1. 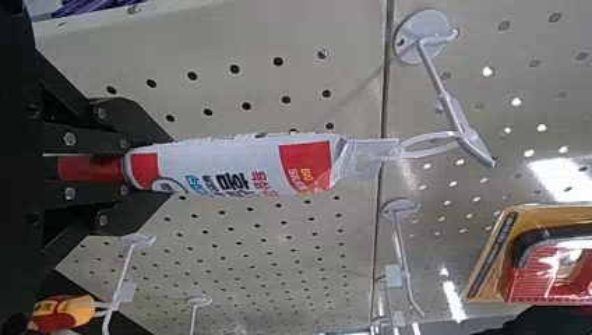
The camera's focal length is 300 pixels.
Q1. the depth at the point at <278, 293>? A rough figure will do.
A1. 18 in

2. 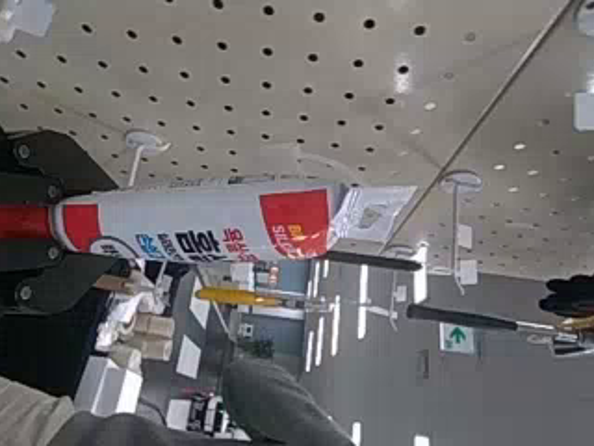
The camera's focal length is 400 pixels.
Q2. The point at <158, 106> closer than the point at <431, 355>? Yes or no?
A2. Yes

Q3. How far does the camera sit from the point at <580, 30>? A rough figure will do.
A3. 9 in

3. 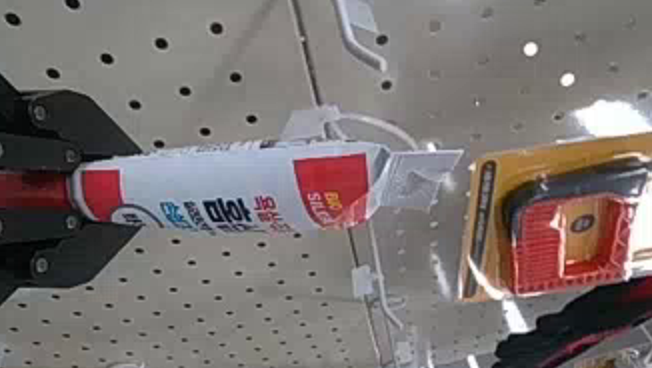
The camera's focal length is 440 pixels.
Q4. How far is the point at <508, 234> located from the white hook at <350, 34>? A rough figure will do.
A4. 6 in

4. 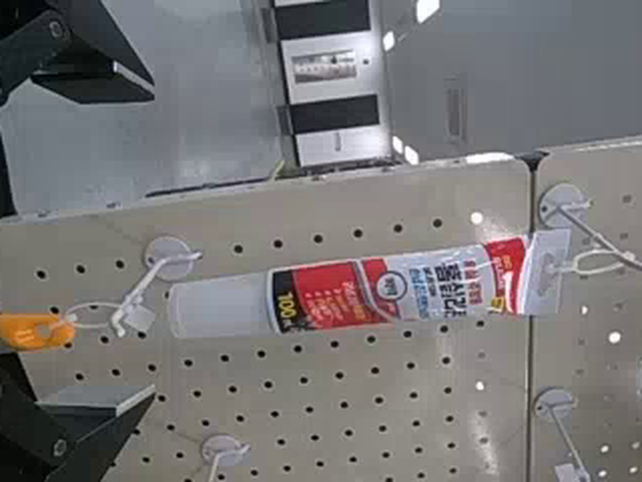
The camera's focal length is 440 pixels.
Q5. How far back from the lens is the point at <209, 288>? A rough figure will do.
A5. 9 in

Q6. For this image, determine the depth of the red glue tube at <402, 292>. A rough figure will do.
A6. 8 in

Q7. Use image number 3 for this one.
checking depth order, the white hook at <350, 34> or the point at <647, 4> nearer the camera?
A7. The white hook at <350, 34>

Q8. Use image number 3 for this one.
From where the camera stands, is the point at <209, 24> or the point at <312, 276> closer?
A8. The point at <209, 24>

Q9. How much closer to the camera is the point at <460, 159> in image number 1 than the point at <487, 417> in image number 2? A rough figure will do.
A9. 96 in

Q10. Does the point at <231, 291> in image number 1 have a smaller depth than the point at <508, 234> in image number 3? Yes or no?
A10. No

